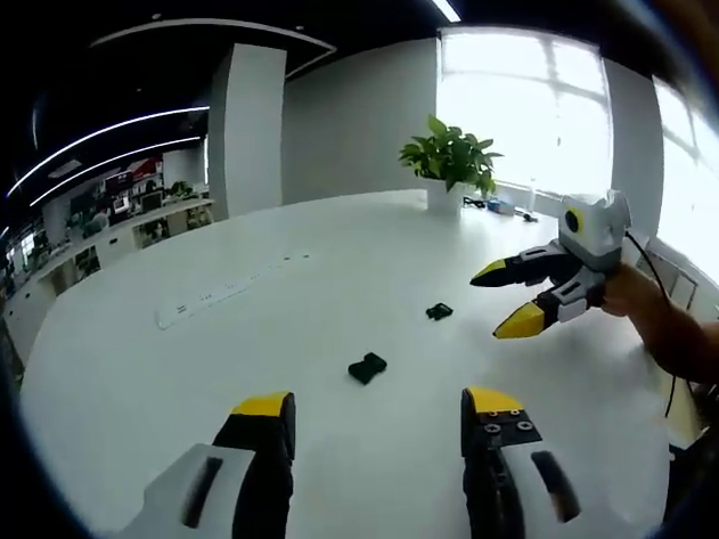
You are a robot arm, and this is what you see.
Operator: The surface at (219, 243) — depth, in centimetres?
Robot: 52.0 cm from the camera.
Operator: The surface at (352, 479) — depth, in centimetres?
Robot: 10.3 cm from the camera.
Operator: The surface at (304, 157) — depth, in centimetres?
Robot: 296.4 cm from the camera.
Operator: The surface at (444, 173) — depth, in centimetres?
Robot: 69.9 cm from the camera.
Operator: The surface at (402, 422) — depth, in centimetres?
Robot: 14.2 cm from the camera.
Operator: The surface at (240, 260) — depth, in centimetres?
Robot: 41.2 cm from the camera.
